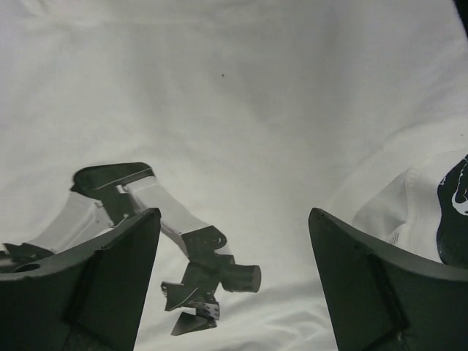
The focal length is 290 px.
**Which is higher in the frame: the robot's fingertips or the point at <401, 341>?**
The robot's fingertips.

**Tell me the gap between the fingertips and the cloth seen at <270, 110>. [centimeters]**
9.6 cm.

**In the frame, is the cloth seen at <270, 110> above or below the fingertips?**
Above.

